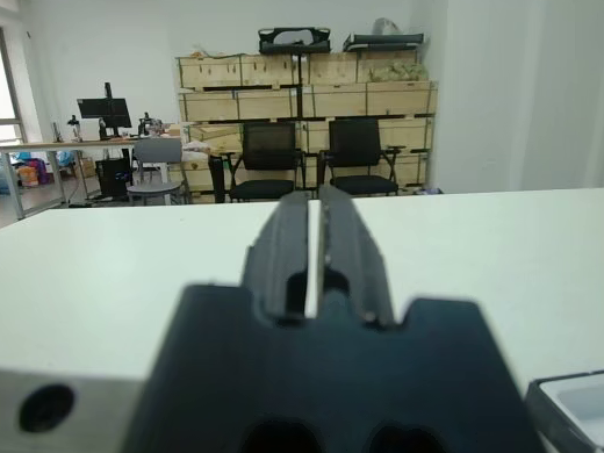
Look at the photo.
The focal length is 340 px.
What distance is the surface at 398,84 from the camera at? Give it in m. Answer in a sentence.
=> In camera coordinates, the surface at 398,84 has a depth of 2.664m.
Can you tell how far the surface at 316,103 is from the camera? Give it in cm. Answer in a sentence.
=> The surface at 316,103 has a depth from the camera of 289.2cm.
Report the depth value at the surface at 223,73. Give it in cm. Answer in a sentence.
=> The surface at 223,73 has a depth from the camera of 288.2cm.
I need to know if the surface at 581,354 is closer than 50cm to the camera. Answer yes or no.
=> Yes.
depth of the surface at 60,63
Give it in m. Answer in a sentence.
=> The depth of the surface at 60,63 is 4.426m.
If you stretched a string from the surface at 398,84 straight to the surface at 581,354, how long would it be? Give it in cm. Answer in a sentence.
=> The real-world distance between the surface at 398,84 and the surface at 581,354 is approximately 277.0cm.
